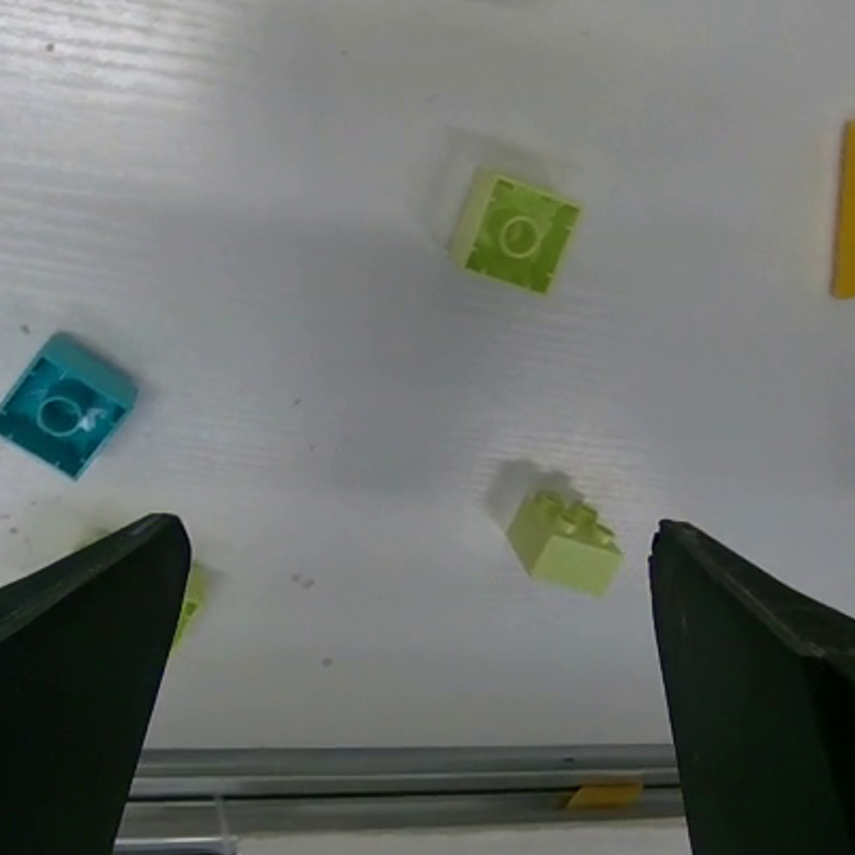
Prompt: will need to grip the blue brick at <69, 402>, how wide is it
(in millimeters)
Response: ~31 millimeters

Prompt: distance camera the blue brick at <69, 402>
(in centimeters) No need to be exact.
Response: ~26 centimeters

